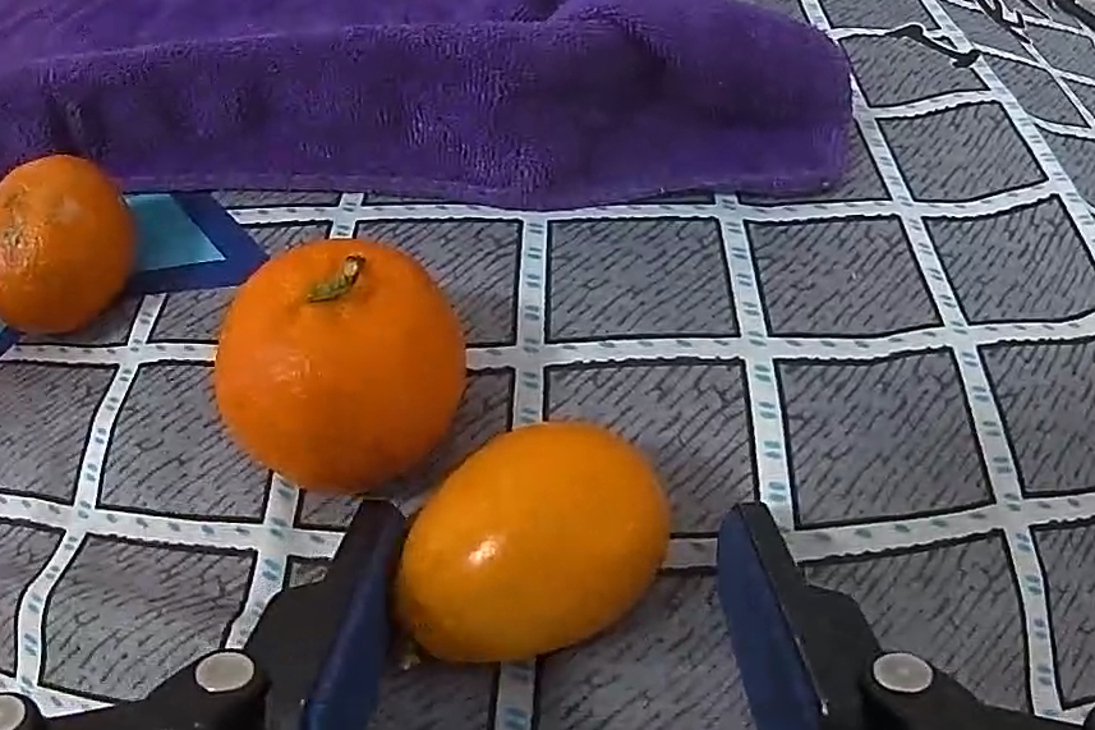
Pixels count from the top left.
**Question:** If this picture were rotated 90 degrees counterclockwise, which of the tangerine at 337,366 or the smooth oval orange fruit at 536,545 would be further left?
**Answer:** The tangerine.

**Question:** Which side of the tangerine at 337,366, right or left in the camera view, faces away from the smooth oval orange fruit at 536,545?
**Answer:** Left.

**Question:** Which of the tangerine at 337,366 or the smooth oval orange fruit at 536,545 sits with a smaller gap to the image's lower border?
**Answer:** The smooth oval orange fruit.

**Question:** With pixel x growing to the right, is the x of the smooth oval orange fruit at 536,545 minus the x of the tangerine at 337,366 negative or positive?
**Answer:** Positive.

